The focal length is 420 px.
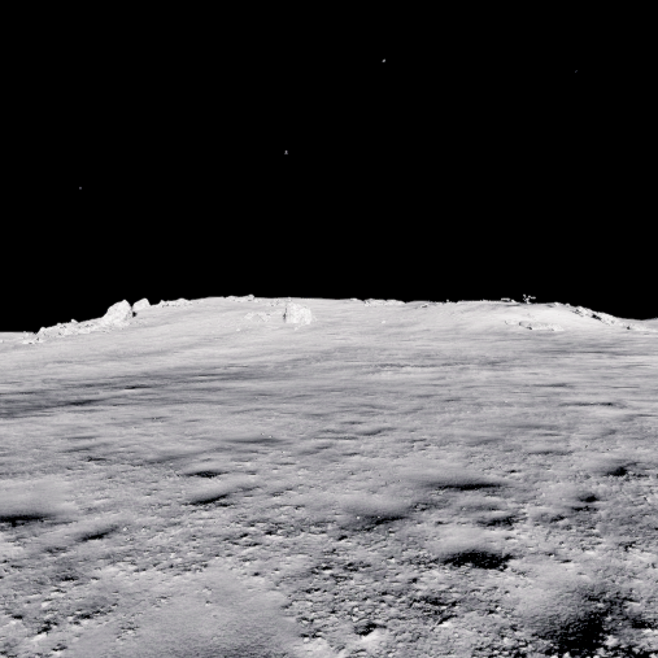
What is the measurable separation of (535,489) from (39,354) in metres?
40.9

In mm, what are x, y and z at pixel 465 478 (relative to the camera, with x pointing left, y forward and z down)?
(-1947, 6192, 2142)

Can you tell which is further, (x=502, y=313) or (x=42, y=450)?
(x=502, y=313)

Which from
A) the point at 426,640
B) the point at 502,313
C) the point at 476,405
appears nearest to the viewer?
the point at 426,640

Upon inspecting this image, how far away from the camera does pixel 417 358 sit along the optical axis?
2349cm

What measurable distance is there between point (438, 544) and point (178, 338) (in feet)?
126

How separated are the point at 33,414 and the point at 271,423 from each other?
7.40 m

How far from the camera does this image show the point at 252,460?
7.16 metres

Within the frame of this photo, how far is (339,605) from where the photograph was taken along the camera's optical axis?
11.1ft

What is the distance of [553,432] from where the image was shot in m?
8.67

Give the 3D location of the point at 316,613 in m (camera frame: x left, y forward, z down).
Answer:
(0.11, 3.30, 2.17)

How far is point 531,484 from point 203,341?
34.3 m

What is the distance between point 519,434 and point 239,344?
2887cm

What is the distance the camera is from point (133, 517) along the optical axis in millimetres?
5012

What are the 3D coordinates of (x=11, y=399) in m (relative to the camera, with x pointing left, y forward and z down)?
(11.95, 15.27, 2.63)

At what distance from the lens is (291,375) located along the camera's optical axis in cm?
1873

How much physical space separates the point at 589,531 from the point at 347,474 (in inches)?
121

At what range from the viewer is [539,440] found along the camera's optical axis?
26.6 ft

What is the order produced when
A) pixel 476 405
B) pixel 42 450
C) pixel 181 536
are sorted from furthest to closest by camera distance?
pixel 476 405 > pixel 42 450 > pixel 181 536

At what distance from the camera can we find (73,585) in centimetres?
365

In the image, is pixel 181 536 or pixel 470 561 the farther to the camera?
pixel 181 536

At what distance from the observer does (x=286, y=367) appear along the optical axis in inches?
867

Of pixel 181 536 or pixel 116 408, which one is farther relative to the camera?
pixel 116 408
